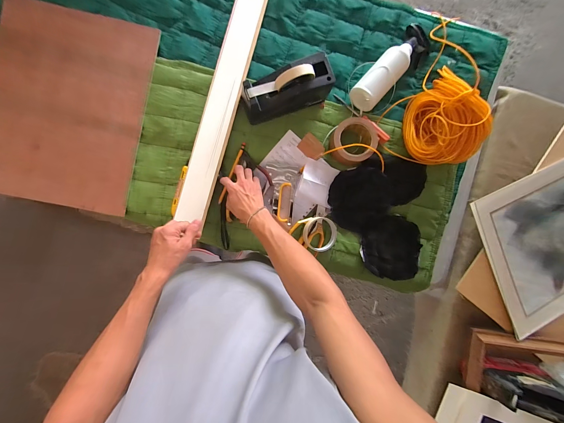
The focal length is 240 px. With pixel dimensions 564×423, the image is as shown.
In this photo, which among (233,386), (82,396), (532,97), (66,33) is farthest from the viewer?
(532,97)

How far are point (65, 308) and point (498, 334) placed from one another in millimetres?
2218

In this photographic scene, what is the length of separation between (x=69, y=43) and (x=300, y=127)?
0.569m

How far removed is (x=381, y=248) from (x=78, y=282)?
193.1cm

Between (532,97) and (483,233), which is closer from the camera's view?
(483,233)

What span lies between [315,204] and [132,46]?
584 millimetres

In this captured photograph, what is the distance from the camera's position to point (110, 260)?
169.3cm

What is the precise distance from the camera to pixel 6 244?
138.3 centimetres

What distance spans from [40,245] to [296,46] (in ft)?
5.985

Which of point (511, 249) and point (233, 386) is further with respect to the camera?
point (511, 249)

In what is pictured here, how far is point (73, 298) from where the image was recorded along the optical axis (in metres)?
1.618

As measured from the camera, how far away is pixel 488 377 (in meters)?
0.571

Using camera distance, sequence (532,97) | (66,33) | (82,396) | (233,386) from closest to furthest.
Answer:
(233,386) < (82,396) < (66,33) < (532,97)

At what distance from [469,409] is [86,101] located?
1149mm

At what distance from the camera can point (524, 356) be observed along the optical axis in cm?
69.6

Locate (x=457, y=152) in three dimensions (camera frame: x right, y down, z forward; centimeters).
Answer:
(41.0, -13.7, 56.8)

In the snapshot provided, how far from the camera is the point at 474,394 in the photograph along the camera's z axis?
559mm

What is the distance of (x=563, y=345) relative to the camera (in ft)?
2.240

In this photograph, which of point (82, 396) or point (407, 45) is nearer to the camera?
point (82, 396)

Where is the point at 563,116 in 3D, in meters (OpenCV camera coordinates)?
(0.718, -0.241, 0.619)

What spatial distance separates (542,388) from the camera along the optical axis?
563mm

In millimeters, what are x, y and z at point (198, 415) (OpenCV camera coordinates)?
(-74, 180, 215)

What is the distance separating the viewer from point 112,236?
1.646 metres
